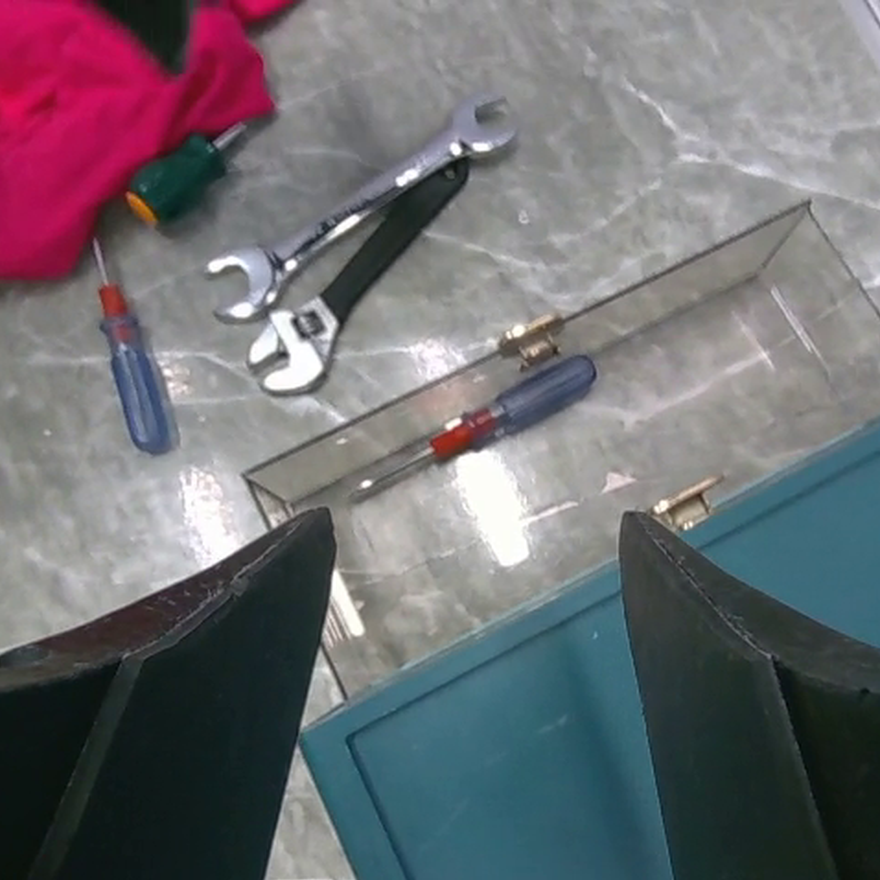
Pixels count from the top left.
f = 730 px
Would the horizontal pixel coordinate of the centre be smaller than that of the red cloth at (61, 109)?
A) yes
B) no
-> B
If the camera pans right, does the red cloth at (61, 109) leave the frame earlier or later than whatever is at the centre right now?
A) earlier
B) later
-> A
